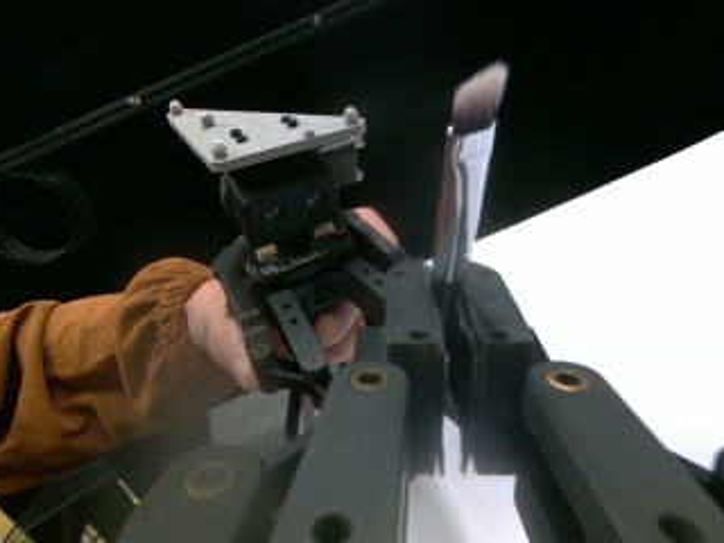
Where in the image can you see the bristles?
[478,91]

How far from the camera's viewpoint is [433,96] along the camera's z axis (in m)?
0.980

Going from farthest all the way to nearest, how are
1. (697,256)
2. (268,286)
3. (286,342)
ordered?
1. (697,256)
2. (268,286)
3. (286,342)

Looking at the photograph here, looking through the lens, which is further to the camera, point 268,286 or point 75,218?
point 75,218

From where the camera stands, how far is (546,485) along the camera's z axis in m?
0.068

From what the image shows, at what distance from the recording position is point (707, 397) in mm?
232

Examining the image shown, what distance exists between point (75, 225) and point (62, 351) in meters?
0.852

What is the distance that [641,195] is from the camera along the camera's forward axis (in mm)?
454

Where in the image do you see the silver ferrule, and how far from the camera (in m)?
(464, 193), 0.083 m

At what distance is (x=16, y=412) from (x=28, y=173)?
0.869 meters

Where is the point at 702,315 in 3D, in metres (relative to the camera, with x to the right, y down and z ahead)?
(0.205, 0.027, 0.282)

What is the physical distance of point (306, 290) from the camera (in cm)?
21.9

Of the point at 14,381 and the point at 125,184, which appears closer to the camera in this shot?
the point at 14,381

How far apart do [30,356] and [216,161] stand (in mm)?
274

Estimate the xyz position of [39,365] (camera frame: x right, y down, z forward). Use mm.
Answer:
(-233, 68, 371)

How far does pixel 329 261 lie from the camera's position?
0.223 metres

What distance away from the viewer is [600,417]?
0.060 m

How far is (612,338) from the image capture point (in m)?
0.300

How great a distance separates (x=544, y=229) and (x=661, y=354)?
231 millimetres
